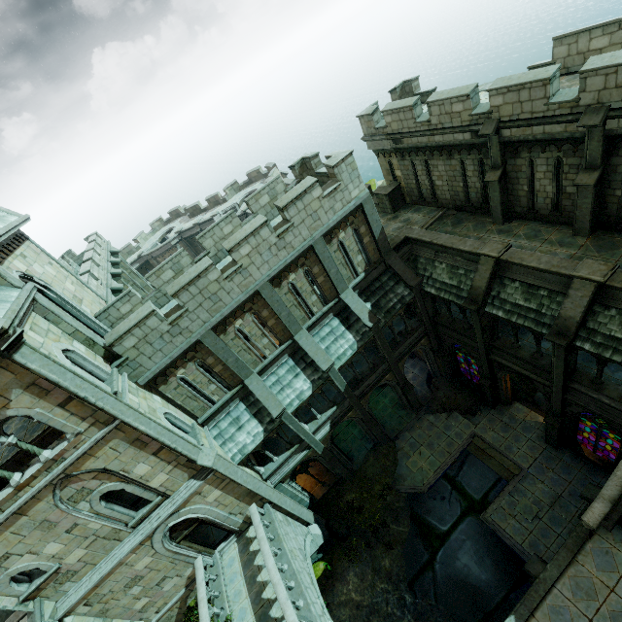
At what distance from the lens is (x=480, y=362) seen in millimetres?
17766

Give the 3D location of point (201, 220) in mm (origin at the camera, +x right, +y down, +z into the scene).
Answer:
(-14414, -11980, 41000)

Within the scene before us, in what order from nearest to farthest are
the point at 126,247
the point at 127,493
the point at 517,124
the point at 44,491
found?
the point at 44,491, the point at 517,124, the point at 127,493, the point at 126,247

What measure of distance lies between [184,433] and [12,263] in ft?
29.2

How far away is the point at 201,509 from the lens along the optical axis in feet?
43.1

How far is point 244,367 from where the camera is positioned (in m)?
14.7

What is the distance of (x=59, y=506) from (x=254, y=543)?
325 inches

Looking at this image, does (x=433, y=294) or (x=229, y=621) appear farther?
(x=433, y=294)

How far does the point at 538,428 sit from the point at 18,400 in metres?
23.4

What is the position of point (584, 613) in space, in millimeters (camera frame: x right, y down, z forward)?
(7890, 8731, 8969)

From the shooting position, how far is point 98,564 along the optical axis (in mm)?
11789

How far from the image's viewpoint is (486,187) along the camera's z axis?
598 inches

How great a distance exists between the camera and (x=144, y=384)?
12.6 meters

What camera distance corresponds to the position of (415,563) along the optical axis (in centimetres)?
1647

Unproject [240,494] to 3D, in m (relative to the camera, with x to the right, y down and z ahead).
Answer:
(-3.19, 8.30, 14.09)

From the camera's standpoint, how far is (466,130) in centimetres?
1370

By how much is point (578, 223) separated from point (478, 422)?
12.6 meters

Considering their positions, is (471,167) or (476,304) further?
(471,167)

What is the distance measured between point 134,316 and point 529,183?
1717cm

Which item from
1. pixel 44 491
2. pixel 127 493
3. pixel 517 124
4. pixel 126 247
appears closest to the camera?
pixel 44 491

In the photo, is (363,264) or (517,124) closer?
(517,124)

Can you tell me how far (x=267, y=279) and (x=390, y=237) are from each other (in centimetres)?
899

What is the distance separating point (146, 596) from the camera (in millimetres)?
13430
